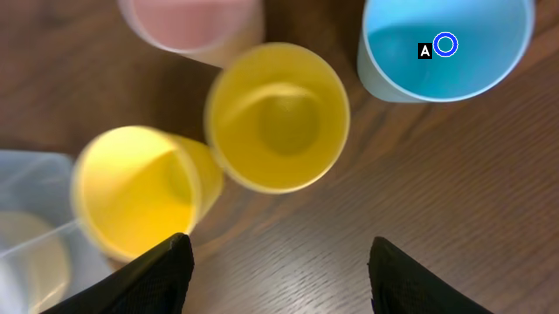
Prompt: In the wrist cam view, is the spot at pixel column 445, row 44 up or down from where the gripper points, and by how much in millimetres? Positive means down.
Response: -61

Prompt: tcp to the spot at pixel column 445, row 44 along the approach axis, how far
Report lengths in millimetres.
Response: 131

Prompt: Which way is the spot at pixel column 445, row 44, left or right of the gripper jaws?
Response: right

